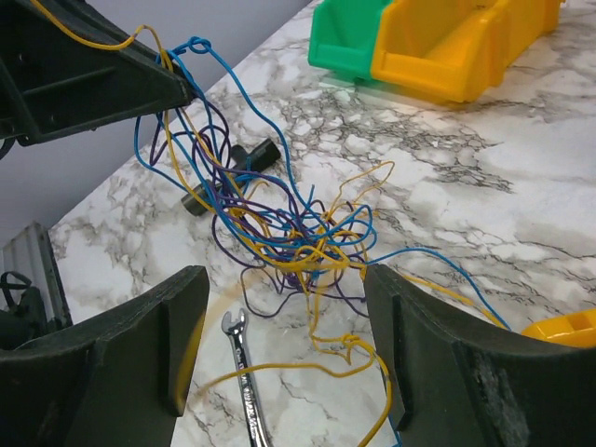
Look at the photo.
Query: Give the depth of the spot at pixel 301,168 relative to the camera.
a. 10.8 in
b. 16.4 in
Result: b. 16.4 in
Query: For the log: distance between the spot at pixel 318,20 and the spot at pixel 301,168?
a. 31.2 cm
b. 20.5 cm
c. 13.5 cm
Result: b. 20.5 cm
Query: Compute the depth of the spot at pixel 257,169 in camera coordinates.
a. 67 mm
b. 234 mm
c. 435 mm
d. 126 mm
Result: c. 435 mm
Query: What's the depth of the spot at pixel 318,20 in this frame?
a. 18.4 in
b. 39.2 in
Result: a. 18.4 in
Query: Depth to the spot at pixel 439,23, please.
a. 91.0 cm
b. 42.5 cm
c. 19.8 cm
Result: b. 42.5 cm
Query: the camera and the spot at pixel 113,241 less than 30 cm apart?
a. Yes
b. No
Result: b. No
